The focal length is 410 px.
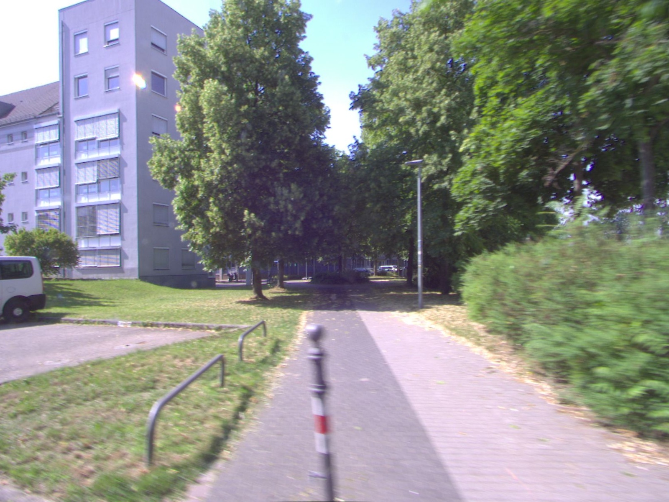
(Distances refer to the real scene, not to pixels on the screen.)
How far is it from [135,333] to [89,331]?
4.95 ft

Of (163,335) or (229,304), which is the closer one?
(163,335)

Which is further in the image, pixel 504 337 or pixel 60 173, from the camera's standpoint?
pixel 60 173

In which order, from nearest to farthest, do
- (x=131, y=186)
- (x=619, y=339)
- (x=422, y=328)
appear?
(x=619, y=339) < (x=422, y=328) < (x=131, y=186)

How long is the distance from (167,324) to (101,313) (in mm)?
3825

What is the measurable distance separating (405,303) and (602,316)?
36.7ft

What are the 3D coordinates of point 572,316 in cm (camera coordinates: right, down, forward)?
(285, 76, 503)

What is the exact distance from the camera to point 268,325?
9.31m

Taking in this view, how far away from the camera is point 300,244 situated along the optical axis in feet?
51.3

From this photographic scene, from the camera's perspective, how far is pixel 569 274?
517cm

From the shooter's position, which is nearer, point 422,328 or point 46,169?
point 422,328

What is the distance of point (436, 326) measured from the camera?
972 centimetres

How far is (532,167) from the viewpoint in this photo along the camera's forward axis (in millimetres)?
10971

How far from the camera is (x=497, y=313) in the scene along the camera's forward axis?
6.59 meters

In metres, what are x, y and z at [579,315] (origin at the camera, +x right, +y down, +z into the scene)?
(2.93, 0.74, 5.01)

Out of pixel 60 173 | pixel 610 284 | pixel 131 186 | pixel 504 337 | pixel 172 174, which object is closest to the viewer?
pixel 610 284

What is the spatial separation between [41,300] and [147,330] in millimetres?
5751

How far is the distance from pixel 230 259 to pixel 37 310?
718 centimetres

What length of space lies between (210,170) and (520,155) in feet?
33.9

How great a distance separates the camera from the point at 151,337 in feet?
27.3

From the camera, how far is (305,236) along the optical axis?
51.4 feet

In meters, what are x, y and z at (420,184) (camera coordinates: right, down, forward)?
(2.68, -2.01, 13.11)

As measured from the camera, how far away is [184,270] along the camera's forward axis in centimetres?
3125
